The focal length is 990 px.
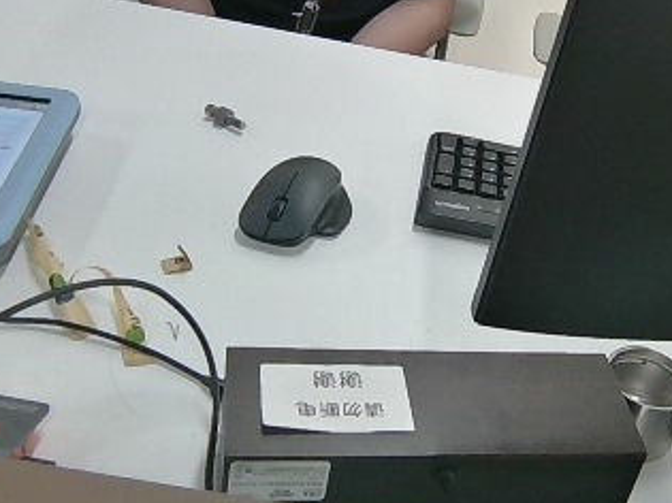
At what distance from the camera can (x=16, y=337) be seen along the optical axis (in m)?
0.644

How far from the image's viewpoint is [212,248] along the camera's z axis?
73.9 cm

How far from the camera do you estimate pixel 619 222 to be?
1.463 ft

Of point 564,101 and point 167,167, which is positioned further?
point 167,167

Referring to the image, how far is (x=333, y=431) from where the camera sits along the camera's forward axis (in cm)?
51.7

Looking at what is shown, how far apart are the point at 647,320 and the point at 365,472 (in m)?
0.164

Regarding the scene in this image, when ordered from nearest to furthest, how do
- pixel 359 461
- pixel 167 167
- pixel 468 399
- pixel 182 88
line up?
1. pixel 359 461
2. pixel 468 399
3. pixel 167 167
4. pixel 182 88

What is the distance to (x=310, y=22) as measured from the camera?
4.668ft

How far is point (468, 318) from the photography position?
2.322 ft

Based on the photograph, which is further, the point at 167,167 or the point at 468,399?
the point at 167,167

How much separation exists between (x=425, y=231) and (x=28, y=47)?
0.424 metres

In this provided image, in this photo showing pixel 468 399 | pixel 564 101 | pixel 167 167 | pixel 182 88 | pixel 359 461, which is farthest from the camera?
pixel 182 88

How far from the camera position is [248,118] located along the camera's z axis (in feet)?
2.930

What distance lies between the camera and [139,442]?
1.925 feet

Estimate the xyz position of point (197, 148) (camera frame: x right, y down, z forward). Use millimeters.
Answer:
(-115, -87, 841)

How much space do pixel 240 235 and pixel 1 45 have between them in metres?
0.348

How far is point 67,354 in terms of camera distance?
637 millimetres

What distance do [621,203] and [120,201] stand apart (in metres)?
0.444

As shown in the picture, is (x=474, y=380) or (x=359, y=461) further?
(x=474, y=380)

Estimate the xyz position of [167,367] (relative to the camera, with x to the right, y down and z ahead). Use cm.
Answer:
(-10.4, 7.3, 63.7)

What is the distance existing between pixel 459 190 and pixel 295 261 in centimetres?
15.9

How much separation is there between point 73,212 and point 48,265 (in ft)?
0.253

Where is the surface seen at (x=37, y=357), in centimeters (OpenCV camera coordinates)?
(-18.2, 6.4, 63.3)
